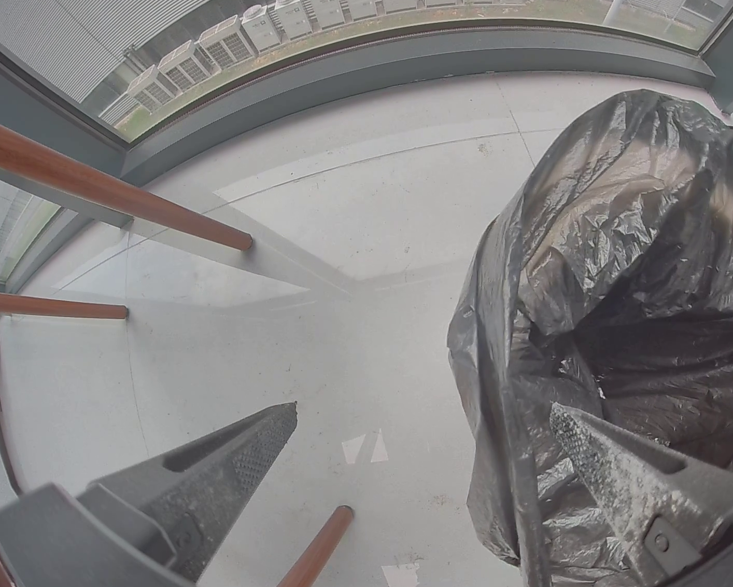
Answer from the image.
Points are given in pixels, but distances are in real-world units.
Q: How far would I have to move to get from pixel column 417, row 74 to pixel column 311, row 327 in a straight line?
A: 43.7 cm
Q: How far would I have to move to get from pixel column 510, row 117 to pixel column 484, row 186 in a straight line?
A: 14.4 cm
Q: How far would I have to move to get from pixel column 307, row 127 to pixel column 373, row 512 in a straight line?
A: 60.8 cm
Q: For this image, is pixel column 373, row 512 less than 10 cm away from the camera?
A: no
